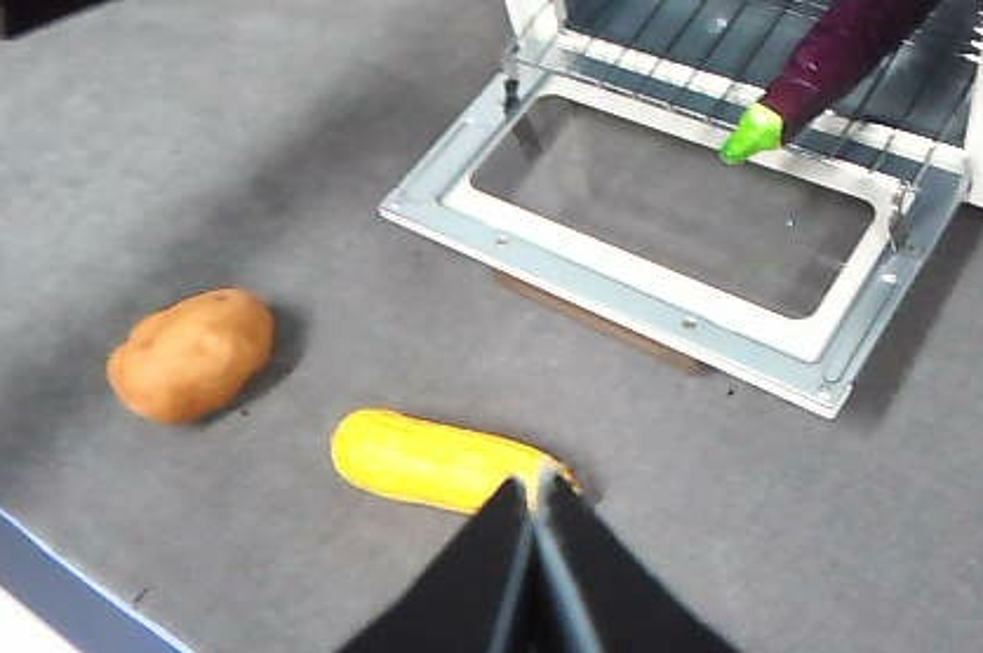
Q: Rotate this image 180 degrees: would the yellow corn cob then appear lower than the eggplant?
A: no
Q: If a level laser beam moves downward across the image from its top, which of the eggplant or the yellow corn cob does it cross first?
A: the eggplant
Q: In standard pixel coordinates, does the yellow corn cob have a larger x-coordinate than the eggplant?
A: no
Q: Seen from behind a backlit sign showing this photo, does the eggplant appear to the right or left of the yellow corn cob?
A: left
